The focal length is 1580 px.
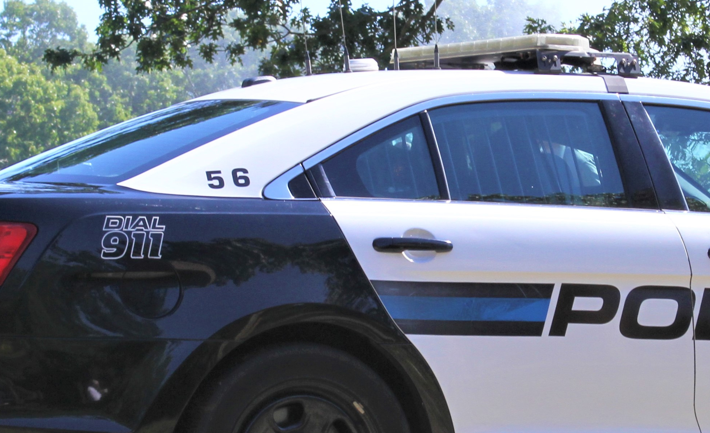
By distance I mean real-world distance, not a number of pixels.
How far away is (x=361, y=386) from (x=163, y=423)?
2.00 ft

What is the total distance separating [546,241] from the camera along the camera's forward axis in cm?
503

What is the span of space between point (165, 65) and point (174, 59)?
0.12 meters

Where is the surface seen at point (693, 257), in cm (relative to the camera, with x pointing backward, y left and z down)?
(-515, -112, 13)

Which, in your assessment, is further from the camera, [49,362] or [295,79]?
[295,79]

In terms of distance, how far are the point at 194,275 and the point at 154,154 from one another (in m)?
0.52

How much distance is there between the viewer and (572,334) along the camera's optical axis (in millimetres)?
5020

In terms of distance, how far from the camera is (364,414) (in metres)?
4.86

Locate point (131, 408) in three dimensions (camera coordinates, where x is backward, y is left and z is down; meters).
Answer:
(-4.59, 0.63, 0.55)

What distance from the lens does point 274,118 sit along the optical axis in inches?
200

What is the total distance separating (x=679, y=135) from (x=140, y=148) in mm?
1854

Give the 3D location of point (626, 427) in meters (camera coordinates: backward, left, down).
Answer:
(-5.08, -0.88, 0.69)

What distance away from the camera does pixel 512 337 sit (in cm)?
496

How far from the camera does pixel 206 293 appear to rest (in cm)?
468

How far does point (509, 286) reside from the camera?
195 inches

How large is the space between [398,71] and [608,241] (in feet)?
3.26

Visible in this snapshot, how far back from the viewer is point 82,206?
4651mm

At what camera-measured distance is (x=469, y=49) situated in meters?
6.33

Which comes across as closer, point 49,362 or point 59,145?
point 49,362

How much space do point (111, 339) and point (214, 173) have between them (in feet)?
2.05
